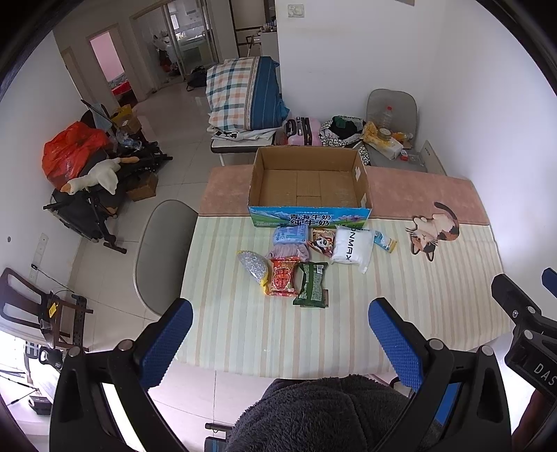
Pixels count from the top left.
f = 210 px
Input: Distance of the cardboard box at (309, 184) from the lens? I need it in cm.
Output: 70.5 cm
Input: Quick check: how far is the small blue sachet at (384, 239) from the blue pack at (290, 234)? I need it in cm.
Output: 28.5 cm
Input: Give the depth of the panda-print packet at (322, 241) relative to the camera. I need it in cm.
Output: 56.6 cm
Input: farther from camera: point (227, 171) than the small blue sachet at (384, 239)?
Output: yes
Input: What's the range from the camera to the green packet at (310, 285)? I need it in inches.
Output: 20.2 in
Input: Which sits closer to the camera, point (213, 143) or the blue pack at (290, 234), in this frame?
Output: the blue pack at (290, 234)
